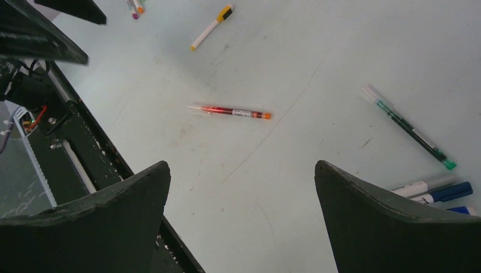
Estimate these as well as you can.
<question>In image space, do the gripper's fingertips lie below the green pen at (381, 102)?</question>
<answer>Yes.</answer>
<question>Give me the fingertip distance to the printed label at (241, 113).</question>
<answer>23.4 centimeters in a straight line.</answer>
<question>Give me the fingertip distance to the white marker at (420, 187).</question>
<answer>24.3 centimeters in a straight line.</answer>
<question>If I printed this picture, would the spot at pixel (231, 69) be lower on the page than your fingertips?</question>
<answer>No.</answer>
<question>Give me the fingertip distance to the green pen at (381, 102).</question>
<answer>26.5 centimeters in a straight line.</answer>
